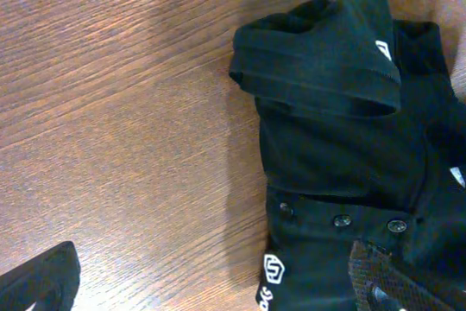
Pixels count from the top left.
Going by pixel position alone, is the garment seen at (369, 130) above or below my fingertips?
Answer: Above
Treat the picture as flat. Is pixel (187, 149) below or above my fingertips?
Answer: Above
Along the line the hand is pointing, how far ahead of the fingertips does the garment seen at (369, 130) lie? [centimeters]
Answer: Approximately 11 centimeters
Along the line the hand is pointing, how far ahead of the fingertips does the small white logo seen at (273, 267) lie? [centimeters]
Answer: Approximately 9 centimeters
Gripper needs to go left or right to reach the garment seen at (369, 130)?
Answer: Right
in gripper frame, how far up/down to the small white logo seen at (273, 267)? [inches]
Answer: Down 4 inches
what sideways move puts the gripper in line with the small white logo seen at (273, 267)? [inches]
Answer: Right 2 inches
